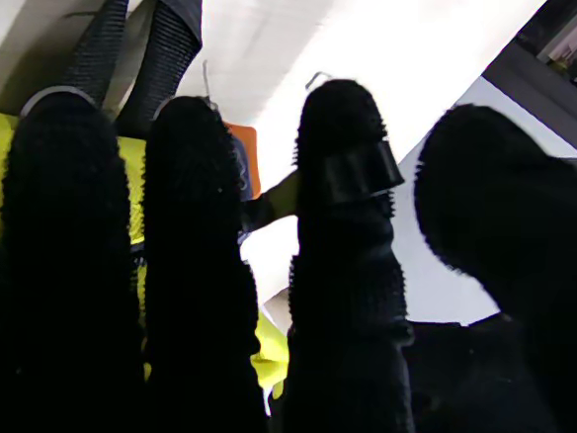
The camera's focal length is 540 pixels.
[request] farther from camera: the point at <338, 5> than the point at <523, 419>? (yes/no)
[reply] yes
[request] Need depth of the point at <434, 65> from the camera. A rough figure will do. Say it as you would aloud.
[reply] fifty-two centimetres
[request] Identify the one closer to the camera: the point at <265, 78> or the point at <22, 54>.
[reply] the point at <22, 54>
